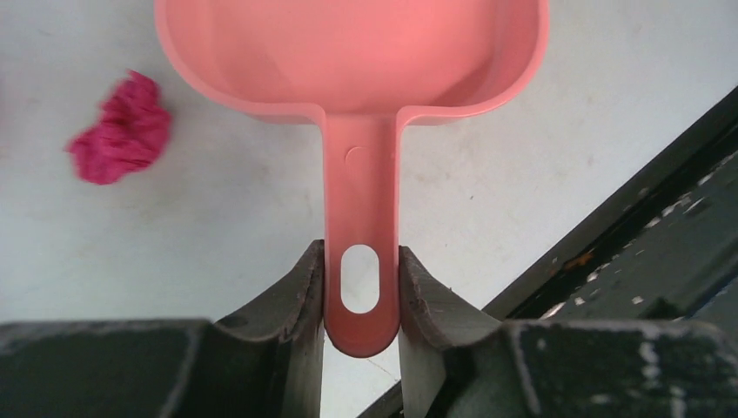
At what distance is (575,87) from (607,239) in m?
0.101

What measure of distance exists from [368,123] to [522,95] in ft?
0.506

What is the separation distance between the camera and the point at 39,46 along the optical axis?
21.5 cm

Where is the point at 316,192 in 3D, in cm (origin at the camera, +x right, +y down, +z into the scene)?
(-3.3, -1.1, 22.5)

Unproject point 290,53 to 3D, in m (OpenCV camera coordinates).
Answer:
(-0.033, -0.064, 0.151)

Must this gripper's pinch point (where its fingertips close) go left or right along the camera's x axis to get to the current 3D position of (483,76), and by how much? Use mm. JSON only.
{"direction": "right", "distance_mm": 48}

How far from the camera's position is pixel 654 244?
9.38 inches

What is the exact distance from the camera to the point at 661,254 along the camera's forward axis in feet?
0.781

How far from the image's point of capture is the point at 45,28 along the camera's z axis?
21.6 centimetres

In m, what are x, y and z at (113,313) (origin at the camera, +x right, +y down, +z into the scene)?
(-0.148, 0.059, 0.213)

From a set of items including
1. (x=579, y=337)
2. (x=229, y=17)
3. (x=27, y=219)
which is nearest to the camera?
(x=579, y=337)

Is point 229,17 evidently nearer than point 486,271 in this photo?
Yes

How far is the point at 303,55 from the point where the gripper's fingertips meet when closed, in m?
0.085

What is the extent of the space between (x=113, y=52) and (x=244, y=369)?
9.63 inches

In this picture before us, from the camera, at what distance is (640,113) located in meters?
0.244

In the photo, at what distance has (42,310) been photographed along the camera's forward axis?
0.210 metres

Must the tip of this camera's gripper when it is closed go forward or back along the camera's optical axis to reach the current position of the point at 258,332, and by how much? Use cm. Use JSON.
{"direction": "back", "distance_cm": 8.0}

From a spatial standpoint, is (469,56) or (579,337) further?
(469,56)

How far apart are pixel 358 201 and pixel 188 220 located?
0.452 feet

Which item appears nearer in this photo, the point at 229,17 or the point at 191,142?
the point at 229,17

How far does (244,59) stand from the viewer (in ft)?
0.488

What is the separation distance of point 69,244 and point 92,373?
0.235 metres

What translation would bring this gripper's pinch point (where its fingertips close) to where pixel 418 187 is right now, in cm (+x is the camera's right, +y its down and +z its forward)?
(3.0, -3.2, 8.0)

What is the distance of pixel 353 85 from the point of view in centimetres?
15.4

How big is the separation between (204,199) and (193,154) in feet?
0.090

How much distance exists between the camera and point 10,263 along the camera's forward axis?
0.687 feet

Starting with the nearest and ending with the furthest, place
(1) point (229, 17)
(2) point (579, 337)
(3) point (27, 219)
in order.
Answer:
(2) point (579, 337), (1) point (229, 17), (3) point (27, 219)
